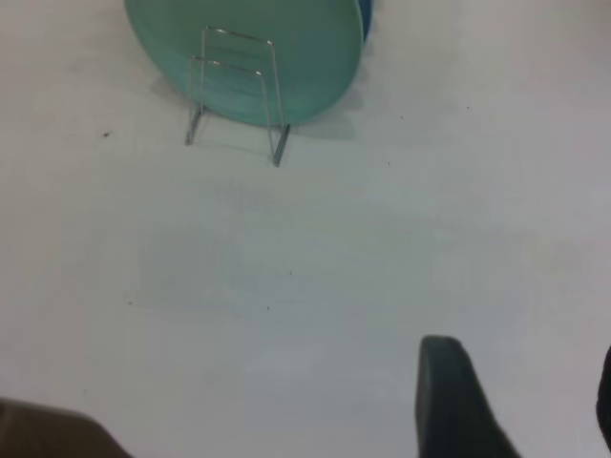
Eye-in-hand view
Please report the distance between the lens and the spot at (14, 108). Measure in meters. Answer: It's about 0.545 m away.
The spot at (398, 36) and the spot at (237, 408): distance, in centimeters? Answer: That's roughly 42.3 cm.
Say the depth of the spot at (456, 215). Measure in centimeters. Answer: Roughly 50.9 cm from the viewpoint.
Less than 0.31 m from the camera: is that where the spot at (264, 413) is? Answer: no
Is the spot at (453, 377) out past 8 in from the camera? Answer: no
